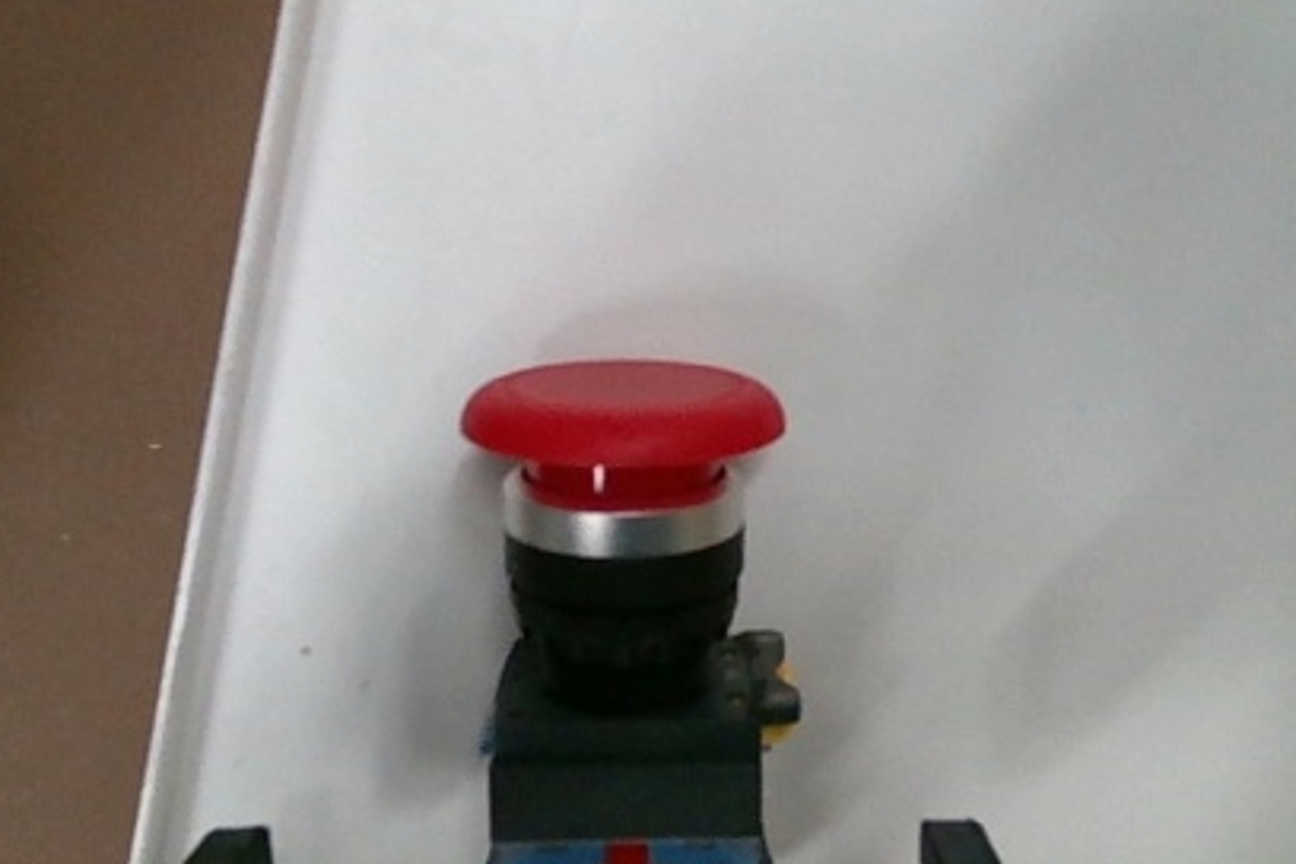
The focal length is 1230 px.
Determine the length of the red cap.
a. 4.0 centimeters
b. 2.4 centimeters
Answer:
a
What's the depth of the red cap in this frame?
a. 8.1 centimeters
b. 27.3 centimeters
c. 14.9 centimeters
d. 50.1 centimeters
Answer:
c
